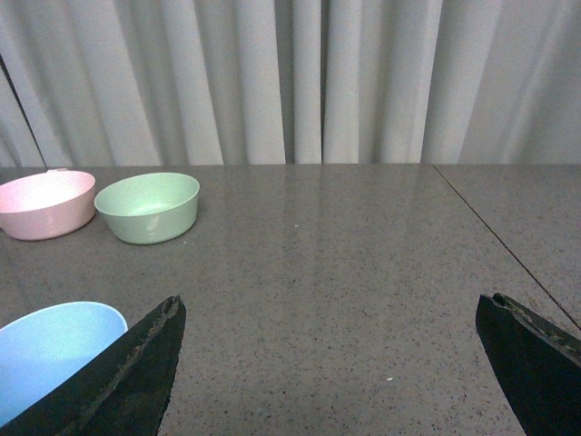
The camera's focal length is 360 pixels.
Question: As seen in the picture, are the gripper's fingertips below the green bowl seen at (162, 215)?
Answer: Yes.

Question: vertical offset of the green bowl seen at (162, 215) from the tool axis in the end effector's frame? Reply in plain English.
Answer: The up/down move of the end effector in its own frame that lines it up with the green bowl seen at (162, 215) is 4.7 inches down.

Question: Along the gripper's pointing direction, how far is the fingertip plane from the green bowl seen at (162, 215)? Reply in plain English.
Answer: The forward offset of the green bowl from the gripper's fingertips along the gripper's pointing direction is 10.4 inches.

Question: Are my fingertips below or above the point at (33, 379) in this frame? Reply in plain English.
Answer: The fingertips appear above the point at (33, 379) in the frame.

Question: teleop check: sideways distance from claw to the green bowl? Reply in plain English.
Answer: The lateral shift required before the jaws line up with the green bowl is 5.8 inches to the left.

